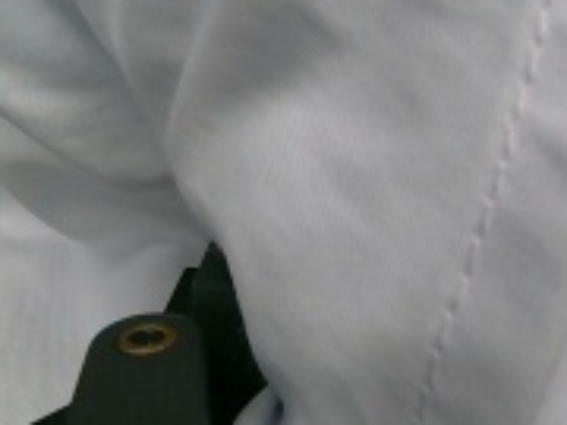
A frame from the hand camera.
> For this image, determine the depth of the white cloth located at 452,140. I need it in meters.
0.059 meters.
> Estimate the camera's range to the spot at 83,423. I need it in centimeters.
6.5 centimeters.
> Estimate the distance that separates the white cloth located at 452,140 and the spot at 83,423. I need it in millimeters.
43 millimeters.
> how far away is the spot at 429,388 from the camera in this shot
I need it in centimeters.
6.0 centimeters.
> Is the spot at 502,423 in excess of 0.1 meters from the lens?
No.
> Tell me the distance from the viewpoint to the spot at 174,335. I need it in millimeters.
79 millimeters.
